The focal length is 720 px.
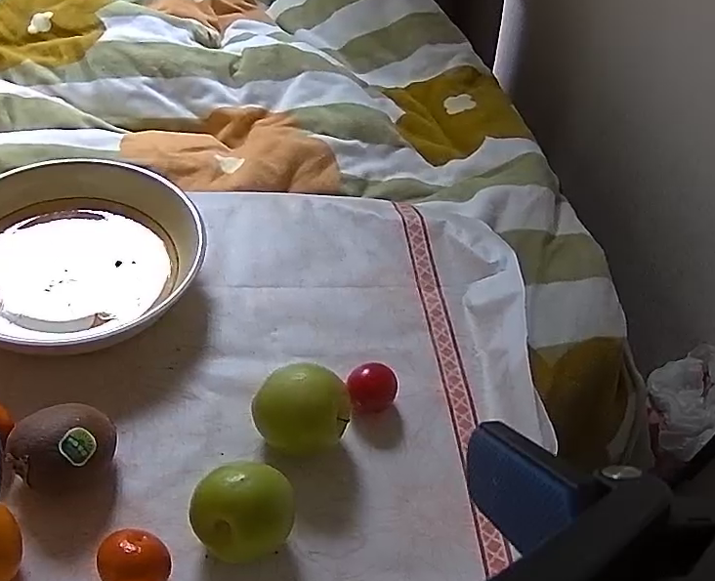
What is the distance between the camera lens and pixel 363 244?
22.51 inches

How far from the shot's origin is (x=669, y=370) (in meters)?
0.907

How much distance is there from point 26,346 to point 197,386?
0.360 feet

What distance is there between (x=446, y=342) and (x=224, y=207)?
0.699ft

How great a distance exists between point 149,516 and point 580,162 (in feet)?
3.650

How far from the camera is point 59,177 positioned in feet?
1.763

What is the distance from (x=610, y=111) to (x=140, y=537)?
1083mm

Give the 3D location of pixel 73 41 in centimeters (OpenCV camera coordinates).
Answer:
(-43.2, -39.0, 102.6)

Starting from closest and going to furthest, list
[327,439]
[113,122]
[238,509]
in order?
[238,509]
[327,439]
[113,122]

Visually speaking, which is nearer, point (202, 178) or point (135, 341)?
point (135, 341)

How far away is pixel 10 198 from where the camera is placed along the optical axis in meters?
0.519

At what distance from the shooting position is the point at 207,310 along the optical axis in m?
0.497

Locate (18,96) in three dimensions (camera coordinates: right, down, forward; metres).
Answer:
(-0.484, -0.282, 0.945)

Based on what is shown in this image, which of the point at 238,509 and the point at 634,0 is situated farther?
the point at 634,0

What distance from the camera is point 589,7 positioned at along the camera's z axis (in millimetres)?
1204

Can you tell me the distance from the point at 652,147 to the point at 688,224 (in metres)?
0.148

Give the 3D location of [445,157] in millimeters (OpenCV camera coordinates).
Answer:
(124, -181, 992)

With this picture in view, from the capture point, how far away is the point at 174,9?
1.199 metres

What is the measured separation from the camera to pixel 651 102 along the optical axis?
1.055 m

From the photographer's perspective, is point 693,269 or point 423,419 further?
point 693,269

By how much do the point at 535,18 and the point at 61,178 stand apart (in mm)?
1172

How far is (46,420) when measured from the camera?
362 mm

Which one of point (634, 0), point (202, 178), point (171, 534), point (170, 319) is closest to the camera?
point (171, 534)
